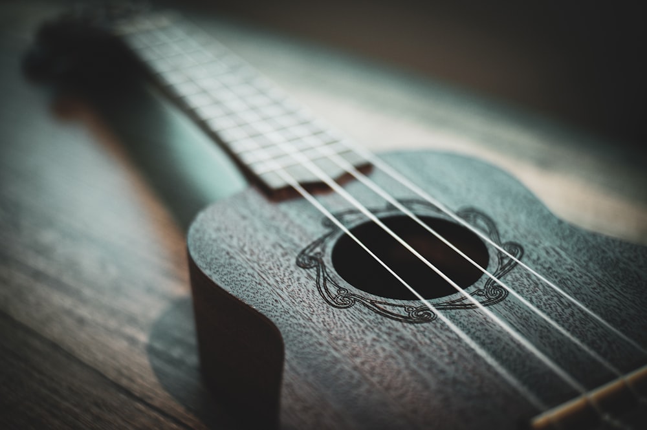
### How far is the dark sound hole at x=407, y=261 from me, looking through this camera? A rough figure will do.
23 centimeters

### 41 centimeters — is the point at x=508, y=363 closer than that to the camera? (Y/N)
Y

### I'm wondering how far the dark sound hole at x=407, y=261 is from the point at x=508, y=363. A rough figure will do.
7 centimeters

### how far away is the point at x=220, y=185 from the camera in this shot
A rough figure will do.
28 centimeters

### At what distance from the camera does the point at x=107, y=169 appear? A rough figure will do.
30 centimeters

